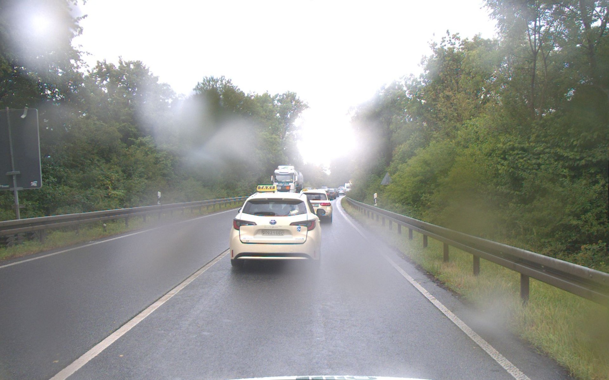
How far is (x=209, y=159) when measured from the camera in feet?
162

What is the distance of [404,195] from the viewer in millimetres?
26053

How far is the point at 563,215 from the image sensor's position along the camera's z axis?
1199cm

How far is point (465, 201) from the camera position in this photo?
17688 mm

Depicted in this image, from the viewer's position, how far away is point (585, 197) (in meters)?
11.7

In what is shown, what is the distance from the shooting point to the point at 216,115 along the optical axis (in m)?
53.0

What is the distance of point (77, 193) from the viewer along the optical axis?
60.2 feet

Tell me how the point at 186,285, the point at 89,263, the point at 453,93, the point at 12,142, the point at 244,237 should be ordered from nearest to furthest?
1. the point at 186,285
2. the point at 244,237
3. the point at 89,263
4. the point at 12,142
5. the point at 453,93

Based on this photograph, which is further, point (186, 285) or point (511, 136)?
point (511, 136)

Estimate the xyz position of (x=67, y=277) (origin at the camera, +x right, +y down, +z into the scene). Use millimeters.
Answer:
(-4054, 1451, 8571)

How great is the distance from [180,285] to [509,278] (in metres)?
5.47

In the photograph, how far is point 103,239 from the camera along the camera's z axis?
1493 centimetres

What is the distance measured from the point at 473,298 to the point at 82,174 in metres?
20.3

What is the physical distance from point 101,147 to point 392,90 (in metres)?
30.1

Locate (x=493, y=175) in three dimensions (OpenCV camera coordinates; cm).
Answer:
(606, -35, 1692)

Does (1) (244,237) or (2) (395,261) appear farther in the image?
(2) (395,261)

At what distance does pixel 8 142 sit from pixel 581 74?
16.2 meters

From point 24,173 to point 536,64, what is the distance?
15.2 meters

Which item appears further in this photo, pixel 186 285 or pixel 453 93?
pixel 453 93

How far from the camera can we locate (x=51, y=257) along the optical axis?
1130 centimetres

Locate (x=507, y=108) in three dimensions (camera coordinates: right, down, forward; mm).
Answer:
(6881, -2616, 17854)

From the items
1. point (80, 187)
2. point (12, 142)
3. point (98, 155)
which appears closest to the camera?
point (12, 142)

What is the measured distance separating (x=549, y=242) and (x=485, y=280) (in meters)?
5.76
